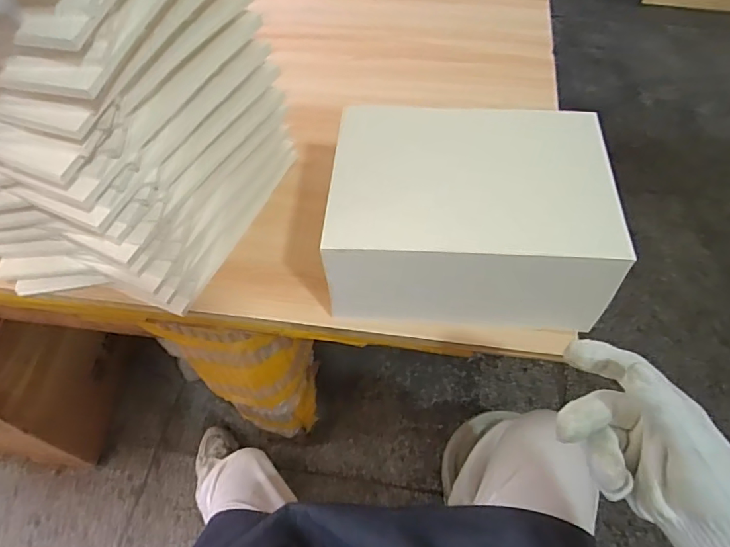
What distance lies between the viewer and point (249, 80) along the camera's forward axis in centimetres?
52.1

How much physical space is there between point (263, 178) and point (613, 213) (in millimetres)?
384

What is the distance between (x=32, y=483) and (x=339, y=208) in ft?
4.002

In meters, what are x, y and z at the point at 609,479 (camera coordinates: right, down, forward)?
(0.150, 0.127, 0.313)

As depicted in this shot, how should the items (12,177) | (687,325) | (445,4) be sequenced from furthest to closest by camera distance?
(687,325), (445,4), (12,177)

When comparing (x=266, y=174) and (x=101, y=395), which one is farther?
(x=101, y=395)

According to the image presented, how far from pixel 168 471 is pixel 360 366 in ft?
1.720

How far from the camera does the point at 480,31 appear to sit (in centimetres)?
84.4

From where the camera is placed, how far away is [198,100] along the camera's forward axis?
469mm

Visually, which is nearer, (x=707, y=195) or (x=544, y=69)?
(x=544, y=69)

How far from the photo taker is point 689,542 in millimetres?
308

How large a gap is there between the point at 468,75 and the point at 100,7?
0.601 meters

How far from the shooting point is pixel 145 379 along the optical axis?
1307 mm

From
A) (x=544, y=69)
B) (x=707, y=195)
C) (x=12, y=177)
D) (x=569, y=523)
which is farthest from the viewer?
(x=707, y=195)

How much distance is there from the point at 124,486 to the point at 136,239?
1.000 metres

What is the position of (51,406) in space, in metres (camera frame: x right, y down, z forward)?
(-0.663, 0.281, 1.086)

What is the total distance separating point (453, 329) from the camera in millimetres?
525

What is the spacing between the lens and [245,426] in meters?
1.277

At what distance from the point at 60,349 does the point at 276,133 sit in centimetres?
79.3

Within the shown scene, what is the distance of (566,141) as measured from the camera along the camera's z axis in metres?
0.503

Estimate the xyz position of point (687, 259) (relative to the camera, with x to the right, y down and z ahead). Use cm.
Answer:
(103.3, -4.5, 161.8)

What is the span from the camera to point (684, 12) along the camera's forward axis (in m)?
2.194

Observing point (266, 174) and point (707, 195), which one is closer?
point (266, 174)
